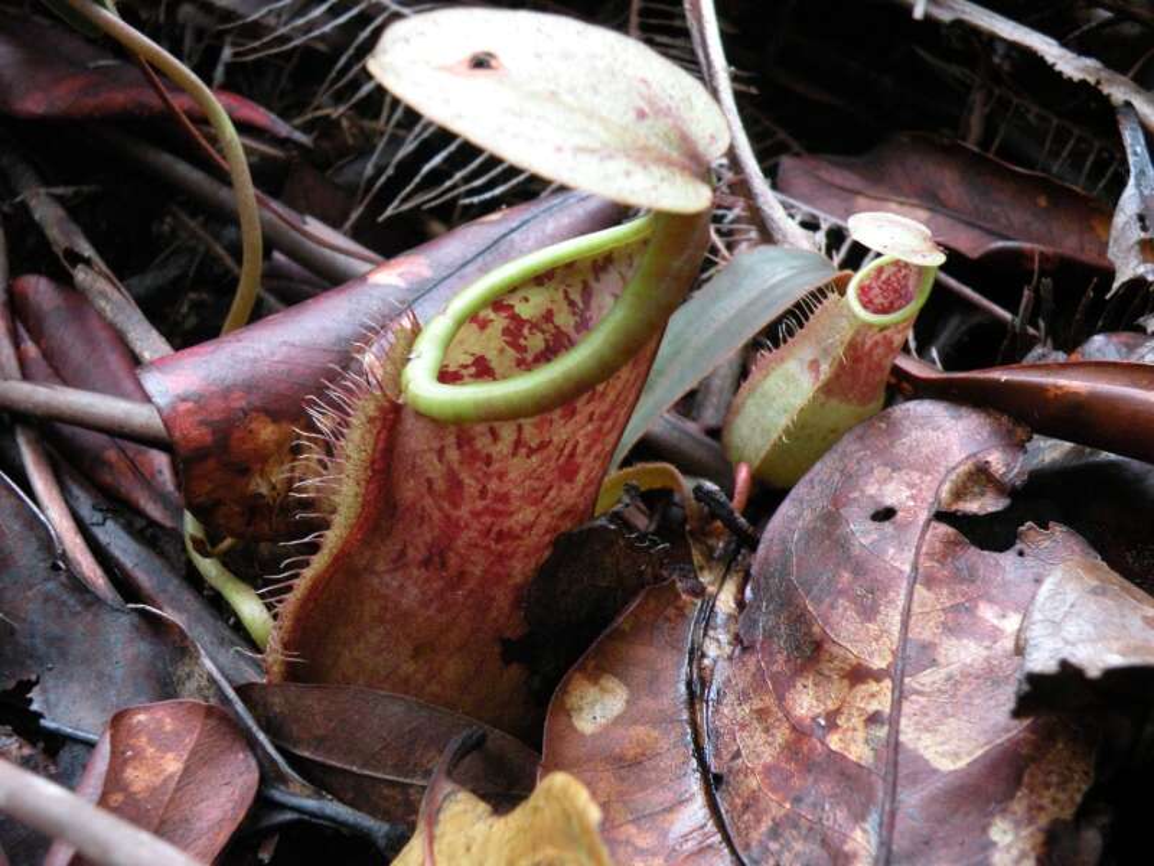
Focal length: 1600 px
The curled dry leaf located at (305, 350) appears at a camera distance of 21.6 centimetres.
